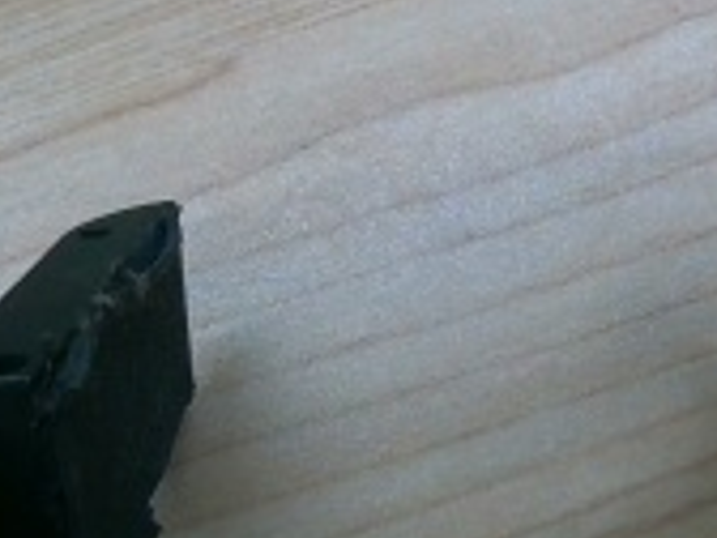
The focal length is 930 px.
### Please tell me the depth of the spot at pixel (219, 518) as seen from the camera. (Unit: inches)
4.1 inches

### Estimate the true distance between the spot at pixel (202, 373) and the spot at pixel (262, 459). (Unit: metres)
0.013 metres

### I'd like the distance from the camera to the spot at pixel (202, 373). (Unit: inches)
4.4 inches

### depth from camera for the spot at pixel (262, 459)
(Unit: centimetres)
10.6 centimetres

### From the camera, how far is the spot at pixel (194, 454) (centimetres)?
10.7 centimetres

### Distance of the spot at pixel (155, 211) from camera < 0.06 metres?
No

